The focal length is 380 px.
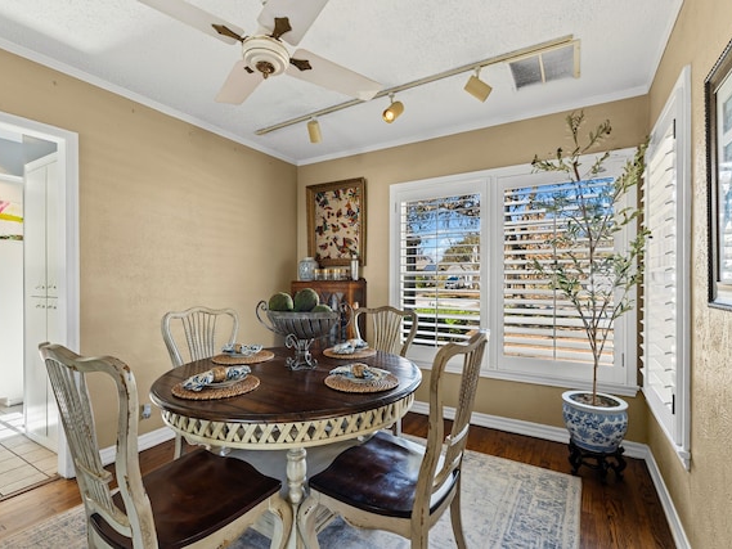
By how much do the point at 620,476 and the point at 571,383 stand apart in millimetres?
694

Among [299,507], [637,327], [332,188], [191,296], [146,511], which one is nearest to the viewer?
[146,511]

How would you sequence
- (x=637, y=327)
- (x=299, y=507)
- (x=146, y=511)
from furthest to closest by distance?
(x=637, y=327)
(x=299, y=507)
(x=146, y=511)

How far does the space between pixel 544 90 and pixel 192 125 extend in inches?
112

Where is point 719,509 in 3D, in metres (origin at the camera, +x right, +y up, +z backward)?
(1.24, -0.82, -1.29)

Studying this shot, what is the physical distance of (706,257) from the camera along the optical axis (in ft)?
4.68

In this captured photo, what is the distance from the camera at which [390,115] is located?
249 centimetres

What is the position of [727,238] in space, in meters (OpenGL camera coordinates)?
(1.20, 0.12, -1.22)

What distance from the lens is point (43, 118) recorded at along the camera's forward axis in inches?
95.6

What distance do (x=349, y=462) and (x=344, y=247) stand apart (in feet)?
8.96

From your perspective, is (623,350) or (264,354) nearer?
(264,354)

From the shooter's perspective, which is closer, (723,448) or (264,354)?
(723,448)

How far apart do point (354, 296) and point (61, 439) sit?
242 cm

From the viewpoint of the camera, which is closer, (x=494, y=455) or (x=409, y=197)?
(x=494, y=455)

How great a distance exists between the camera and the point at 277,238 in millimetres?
4195

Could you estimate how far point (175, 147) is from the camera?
319cm

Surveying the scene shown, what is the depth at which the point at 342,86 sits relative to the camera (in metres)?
1.97

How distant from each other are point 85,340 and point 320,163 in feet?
9.02

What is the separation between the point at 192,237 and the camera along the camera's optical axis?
3319 millimetres

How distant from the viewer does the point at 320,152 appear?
4.15 m

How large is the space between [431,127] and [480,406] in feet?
8.30

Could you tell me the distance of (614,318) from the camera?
7.96 feet

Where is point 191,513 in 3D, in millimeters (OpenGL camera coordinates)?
(-570, -782, -1258)
